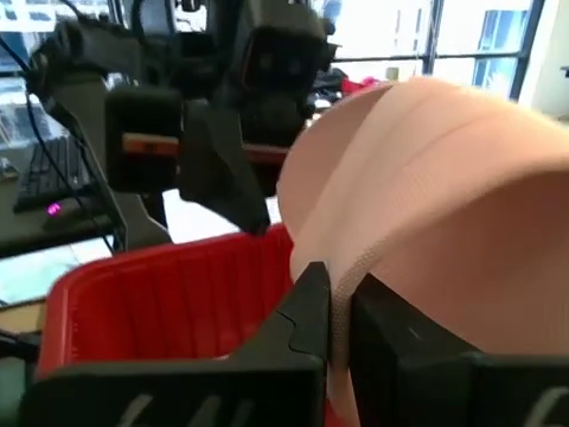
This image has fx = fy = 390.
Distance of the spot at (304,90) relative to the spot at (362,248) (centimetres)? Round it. 19
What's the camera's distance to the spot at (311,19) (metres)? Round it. 0.24
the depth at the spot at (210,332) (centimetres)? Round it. 48
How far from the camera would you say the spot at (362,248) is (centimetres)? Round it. 9
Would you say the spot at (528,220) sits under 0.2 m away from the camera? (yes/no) yes
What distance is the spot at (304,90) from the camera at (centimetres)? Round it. 25
